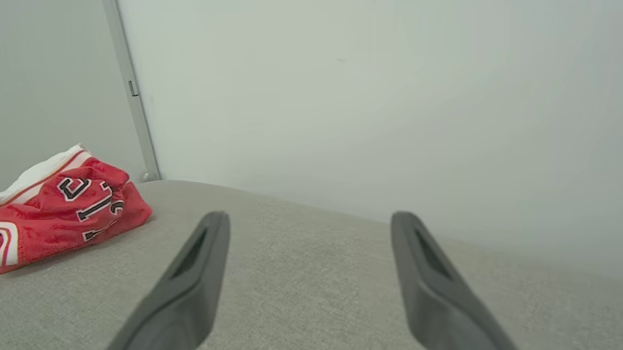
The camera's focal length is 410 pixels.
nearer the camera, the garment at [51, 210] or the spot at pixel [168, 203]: garment at [51, 210]
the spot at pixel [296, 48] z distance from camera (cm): 69
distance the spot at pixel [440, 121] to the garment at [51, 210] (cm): 50
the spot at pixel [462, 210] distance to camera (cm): 61
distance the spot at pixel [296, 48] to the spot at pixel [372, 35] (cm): 14
